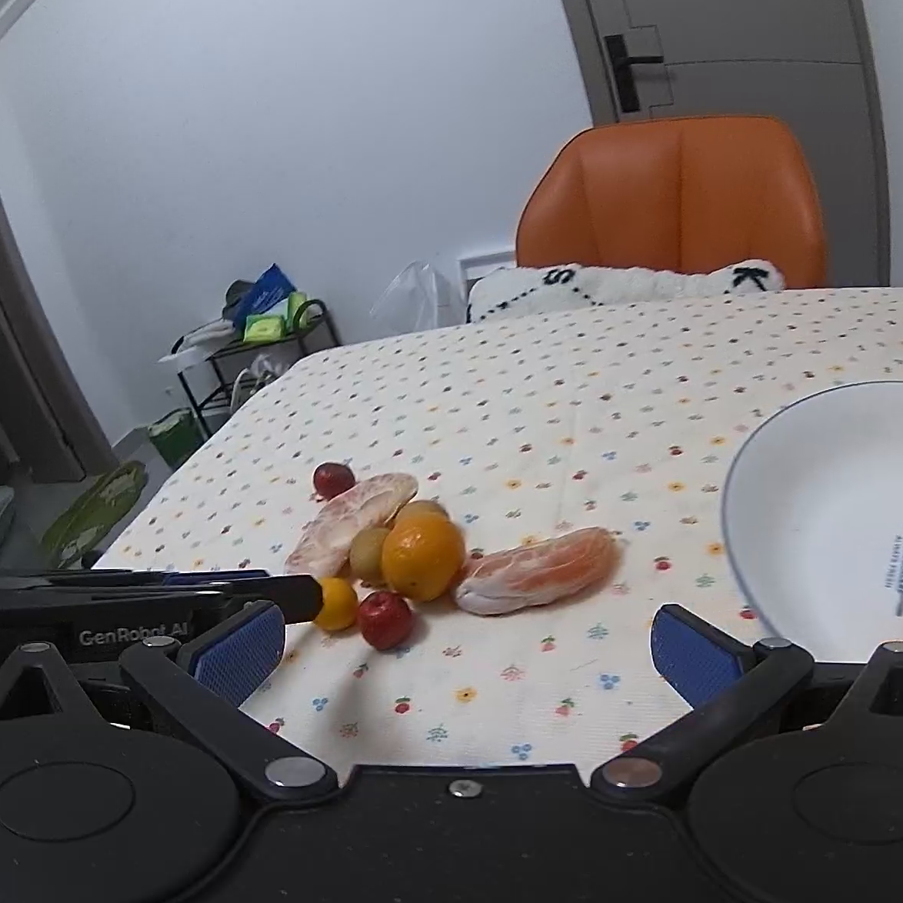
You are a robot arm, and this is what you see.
The direction the white plate at pixel [861, 491] must move sideways to be horizontally centred in the image is left.
Which way the peeled segment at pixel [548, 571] moves to reach the white plate at pixel [861, 491], left or right in the image: right.
